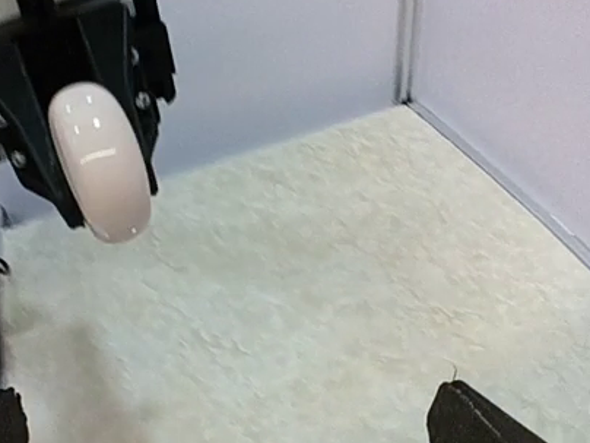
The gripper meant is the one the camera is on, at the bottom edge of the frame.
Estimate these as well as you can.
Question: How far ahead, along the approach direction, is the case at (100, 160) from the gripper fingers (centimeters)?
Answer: 5

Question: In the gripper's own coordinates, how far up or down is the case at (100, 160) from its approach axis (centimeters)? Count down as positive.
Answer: -4

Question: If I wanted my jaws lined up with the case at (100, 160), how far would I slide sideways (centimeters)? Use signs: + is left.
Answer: 3

